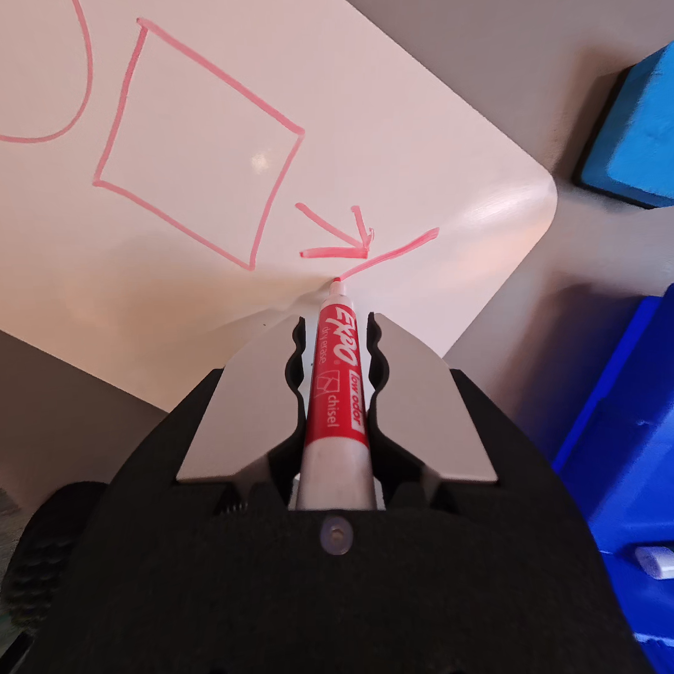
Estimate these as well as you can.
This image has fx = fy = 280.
Tell me how far into the scene the spot at (566, 260) sits, measured from the camera. (Unit: cm) Number only.
Answer: 15.3
What's the camera depth reading for the spot at (514, 488) in cm? Number only.
Answer: 6.0
Find the depth of the spot at (319, 40). (Unit: cm) Number only.
Answer: 12.4
Where along the depth axis is the spot at (2, 454), counting from the camera in cm? Number only.
Answer: 19.6
What's the depth of the spot at (401, 109) in this frame in cm? Number only.
Answer: 13.2
whats closer to the camera the spot at (625, 491) or the spot at (273, 419)
Answer: spot at (273, 419)
